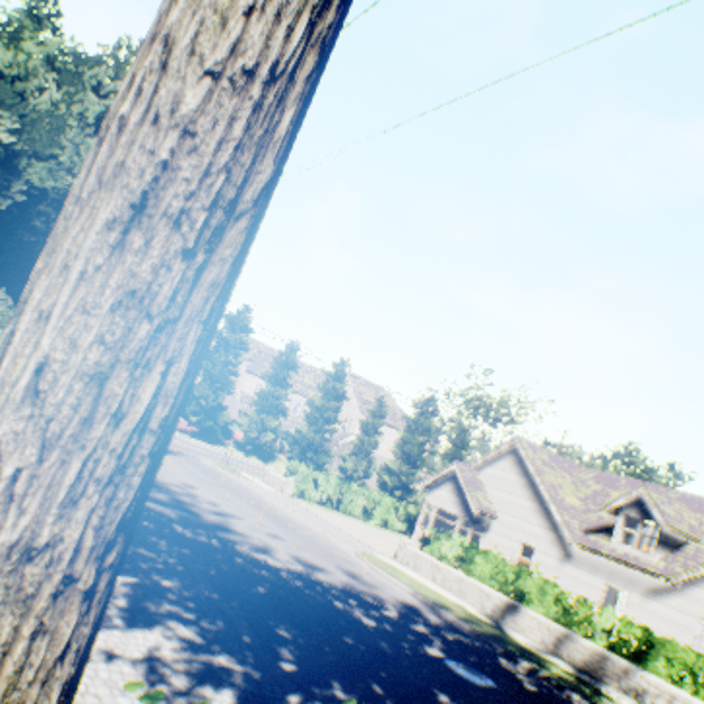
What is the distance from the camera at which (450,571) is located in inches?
916

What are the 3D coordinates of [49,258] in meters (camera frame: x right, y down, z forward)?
(-0.75, -0.23, 1.46)

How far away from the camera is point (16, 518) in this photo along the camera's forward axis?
1379mm

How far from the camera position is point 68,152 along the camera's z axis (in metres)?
18.3

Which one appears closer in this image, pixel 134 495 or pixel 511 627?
pixel 134 495

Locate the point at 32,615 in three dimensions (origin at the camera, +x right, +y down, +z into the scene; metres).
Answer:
(-0.74, 0.61, 1.39)

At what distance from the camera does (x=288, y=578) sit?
14.5m

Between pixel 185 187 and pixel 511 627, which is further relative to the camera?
pixel 511 627

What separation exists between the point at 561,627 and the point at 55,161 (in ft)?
67.6

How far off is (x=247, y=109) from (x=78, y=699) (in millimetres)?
6246

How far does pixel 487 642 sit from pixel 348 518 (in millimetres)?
19730

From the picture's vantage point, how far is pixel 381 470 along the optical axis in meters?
63.4

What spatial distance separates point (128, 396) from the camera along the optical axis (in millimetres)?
1484

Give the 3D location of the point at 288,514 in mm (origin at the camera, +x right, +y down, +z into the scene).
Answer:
(-2833, 6856, 26272)

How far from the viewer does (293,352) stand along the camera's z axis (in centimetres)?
5494

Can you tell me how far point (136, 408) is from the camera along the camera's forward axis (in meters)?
1.51

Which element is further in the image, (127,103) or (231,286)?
(231,286)

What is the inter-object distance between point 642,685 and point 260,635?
40.0ft

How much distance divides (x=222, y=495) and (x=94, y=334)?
23.7 meters

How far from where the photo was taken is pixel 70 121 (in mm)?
19057

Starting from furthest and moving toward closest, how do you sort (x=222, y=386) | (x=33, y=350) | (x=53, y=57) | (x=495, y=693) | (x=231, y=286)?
(x=222, y=386) > (x=53, y=57) > (x=495, y=693) > (x=231, y=286) > (x=33, y=350)

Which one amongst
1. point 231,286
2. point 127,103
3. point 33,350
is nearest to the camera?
point 33,350

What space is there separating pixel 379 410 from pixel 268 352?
2199 cm
